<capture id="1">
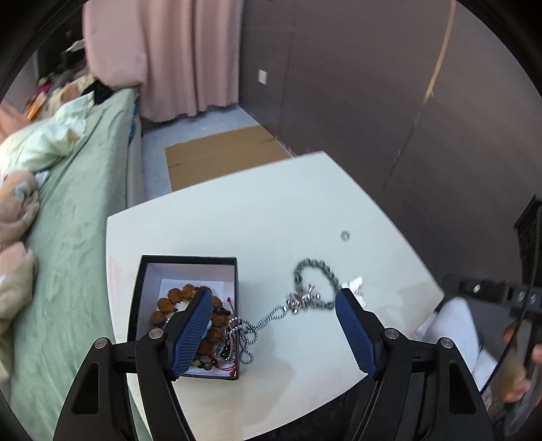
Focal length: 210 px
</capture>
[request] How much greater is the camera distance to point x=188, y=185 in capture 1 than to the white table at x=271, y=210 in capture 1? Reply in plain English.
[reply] My estimate is 25.4 inches.
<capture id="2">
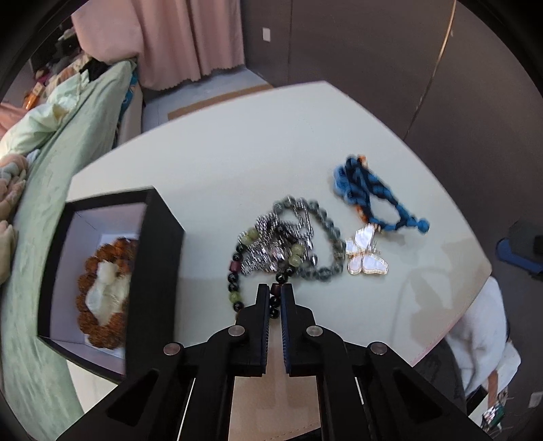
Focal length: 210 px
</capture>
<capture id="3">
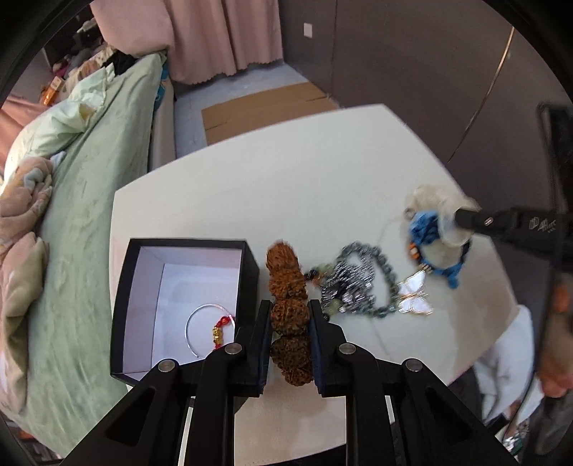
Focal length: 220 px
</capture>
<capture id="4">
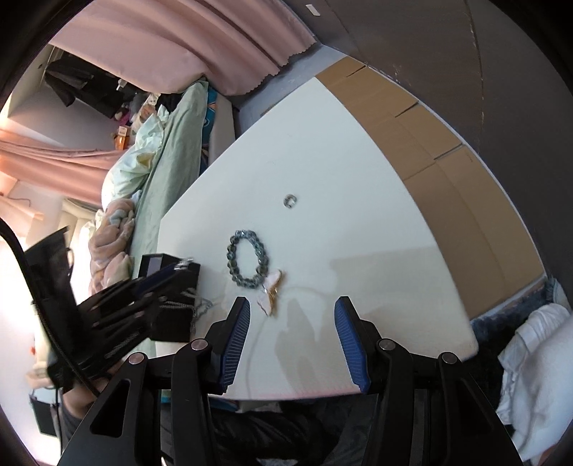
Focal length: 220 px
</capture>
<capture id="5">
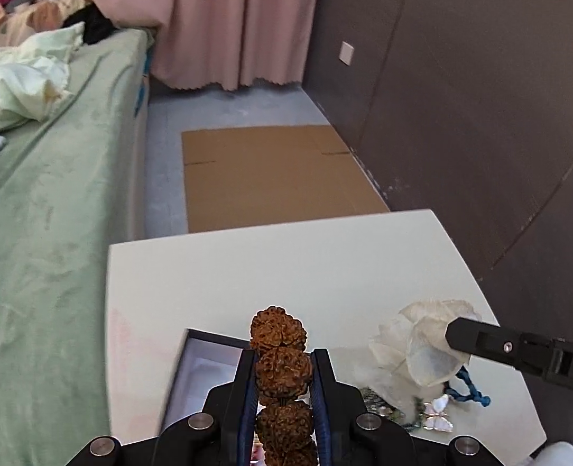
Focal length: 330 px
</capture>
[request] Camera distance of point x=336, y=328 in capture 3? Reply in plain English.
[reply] Close to 3.7 inches.
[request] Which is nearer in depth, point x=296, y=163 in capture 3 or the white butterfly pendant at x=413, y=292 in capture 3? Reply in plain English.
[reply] Pretty sure it's the white butterfly pendant at x=413, y=292 in capture 3.
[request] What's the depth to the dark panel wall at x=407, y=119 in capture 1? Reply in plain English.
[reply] I'd estimate 18.4 inches.
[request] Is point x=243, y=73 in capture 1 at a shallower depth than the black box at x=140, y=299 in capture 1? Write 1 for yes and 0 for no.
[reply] 0
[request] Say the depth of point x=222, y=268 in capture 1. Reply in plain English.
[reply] That's 8.4 inches.
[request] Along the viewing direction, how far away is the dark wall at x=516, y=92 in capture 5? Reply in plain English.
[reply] The dark wall at x=516, y=92 in capture 5 sits about 21.9 inches away.
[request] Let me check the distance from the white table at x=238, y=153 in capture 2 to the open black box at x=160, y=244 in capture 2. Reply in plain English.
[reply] Looks like 4.9 inches.
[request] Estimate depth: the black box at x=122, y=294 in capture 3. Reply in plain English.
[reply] 5.4 inches, roughly.
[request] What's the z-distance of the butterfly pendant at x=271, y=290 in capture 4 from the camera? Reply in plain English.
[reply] Roughly 7.6 inches.
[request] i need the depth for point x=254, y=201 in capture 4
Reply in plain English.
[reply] Roughly 9.8 inches.
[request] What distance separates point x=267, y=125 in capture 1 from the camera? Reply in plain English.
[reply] 49.4 inches from the camera.
